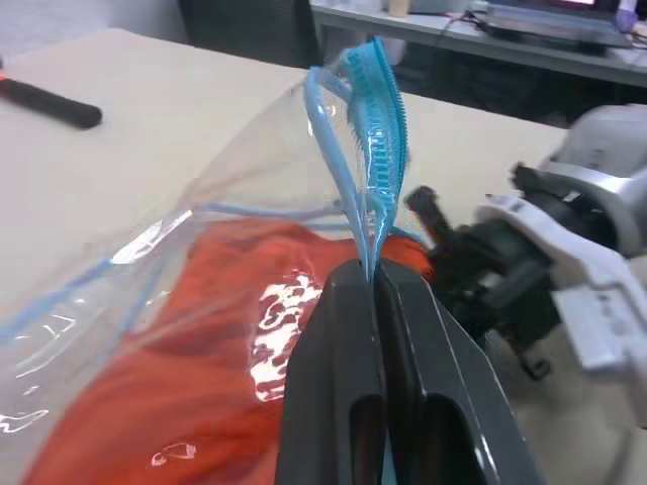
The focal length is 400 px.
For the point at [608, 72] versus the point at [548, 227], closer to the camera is the point at [548, 227].
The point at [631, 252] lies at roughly 18.0 cm from the camera.
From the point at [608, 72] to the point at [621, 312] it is 94.2 cm.
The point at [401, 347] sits 6.5 cm from the camera.
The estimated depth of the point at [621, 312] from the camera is 13.3 cm.
